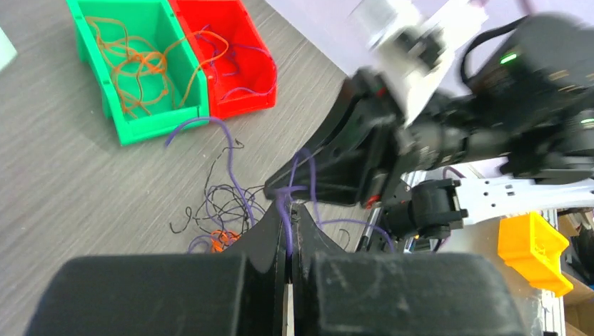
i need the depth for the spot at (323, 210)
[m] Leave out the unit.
0.523
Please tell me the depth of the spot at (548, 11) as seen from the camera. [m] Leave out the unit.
0.499
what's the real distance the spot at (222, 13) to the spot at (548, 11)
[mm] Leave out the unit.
532
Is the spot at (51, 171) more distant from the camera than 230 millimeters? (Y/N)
Y
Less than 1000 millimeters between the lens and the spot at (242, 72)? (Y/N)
Y
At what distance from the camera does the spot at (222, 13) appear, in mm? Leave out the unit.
499
